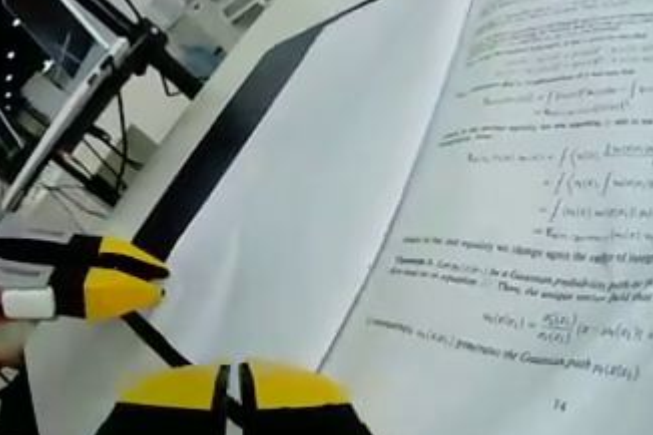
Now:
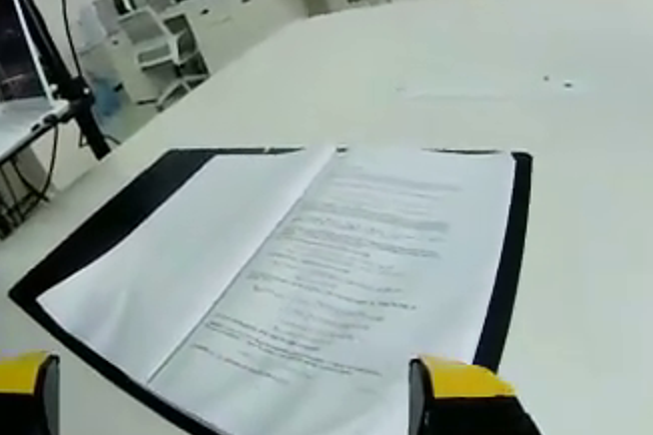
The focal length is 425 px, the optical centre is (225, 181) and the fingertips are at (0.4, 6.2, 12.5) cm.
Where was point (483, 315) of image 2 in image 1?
out of view
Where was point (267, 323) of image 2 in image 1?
[527, 228]
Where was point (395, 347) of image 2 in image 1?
out of view
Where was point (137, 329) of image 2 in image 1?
[260, 310]
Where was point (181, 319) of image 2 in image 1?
[341, 271]
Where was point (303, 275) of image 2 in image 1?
[550, 106]
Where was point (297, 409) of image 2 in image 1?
out of view
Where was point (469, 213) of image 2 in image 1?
out of view
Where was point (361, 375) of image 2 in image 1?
out of view
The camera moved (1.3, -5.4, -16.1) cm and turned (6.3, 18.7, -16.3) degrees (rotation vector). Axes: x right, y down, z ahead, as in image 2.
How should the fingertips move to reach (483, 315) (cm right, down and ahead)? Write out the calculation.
In image 1: out of view, so can't triangulate
Estimated depth ≈ 20.8 cm
Right of the camera ≈ 15.2 cm
Down from the camera ≈ 7.9 cm
From the fingertips = (right, down, depth) − fingertips = (15.2, 7.9, 20.8) − (0.4, 6.2, 12.5) = (14.8, 1.7, 8.3) cm
Between the fingers? no
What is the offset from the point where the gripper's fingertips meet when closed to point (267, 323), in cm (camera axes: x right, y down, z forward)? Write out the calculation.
In image 1: (527, 228)
Lens distortion: too large to triangulate
Estimated depth ≈ 27.2 cm
Right of the camera ≈ 2.8 cm
Down from the camera ≈ 9.5 cm
From the fingertips = (right, down, depth) − fingertips = (2.8, 9.5, 27.2) − (0.4, 6.2, 12.5) = (2.4, 3.3, 14.7) cm
Between the fingers? no
